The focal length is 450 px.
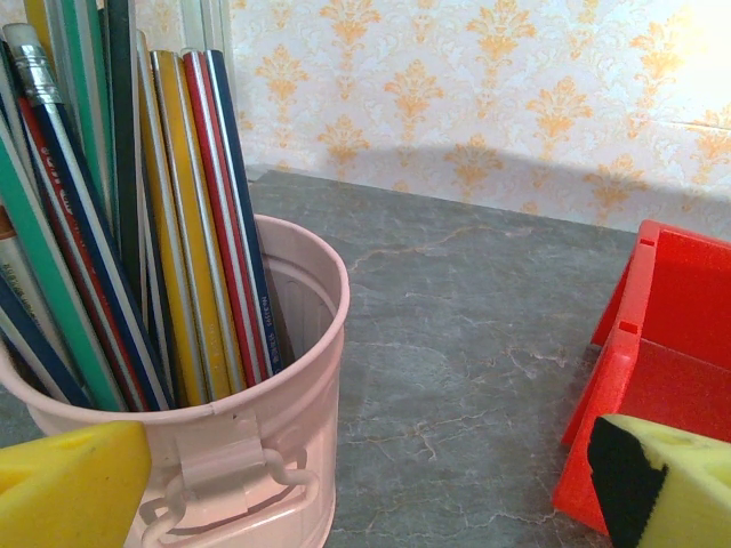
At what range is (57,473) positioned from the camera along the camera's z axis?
0.231 ft

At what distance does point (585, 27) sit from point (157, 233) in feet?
1.345

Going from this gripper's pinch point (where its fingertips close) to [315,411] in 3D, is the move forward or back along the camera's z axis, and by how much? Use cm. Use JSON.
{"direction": "forward", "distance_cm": 3.3}

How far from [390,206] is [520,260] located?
140 mm

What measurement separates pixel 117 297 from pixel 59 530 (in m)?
0.072

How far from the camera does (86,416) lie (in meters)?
0.093

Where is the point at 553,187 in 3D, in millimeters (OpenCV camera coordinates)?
(201, -91, 464)

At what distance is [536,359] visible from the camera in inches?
11.01

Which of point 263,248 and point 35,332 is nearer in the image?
point 35,332

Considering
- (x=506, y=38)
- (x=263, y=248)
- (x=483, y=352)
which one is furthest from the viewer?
(x=506, y=38)

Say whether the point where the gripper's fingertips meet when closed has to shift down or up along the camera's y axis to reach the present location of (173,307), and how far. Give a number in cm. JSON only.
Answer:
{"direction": "up", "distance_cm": 2.4}

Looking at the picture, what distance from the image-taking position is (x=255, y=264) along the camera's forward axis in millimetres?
160

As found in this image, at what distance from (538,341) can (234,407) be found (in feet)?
0.800

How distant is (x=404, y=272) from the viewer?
35.4 cm

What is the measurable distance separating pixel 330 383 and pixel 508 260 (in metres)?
0.283

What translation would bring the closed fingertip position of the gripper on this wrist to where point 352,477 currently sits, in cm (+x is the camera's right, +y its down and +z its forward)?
(-0.5, 5.9, 11.3)

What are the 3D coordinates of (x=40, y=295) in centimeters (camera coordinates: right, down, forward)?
(-8.4, 0.5, 11.7)

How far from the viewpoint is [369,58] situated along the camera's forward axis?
447 millimetres

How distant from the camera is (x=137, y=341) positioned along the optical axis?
0.134 meters

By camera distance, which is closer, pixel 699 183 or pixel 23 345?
pixel 23 345

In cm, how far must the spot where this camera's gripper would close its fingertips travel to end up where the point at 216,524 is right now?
5.8

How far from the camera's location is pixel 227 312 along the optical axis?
155mm

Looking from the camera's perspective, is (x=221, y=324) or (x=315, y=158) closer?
(x=221, y=324)

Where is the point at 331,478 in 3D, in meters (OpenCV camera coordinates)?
(-0.011, 0.079, 0.174)

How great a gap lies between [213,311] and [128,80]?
7.3 cm

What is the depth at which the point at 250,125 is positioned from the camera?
1.700ft

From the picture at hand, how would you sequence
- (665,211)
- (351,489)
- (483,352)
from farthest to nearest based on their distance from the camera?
(665,211)
(483,352)
(351,489)
